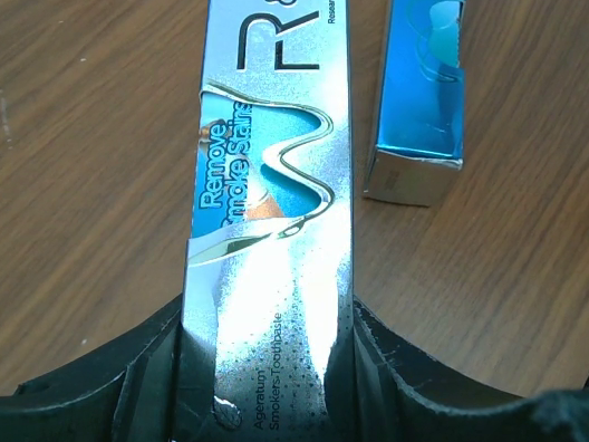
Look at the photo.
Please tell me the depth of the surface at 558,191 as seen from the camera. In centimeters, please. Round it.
25
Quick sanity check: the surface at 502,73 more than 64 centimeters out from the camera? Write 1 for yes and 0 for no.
0
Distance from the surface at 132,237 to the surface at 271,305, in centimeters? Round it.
14
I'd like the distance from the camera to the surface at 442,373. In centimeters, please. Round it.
8
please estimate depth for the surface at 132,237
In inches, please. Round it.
9
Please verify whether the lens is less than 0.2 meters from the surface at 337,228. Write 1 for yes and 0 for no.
1
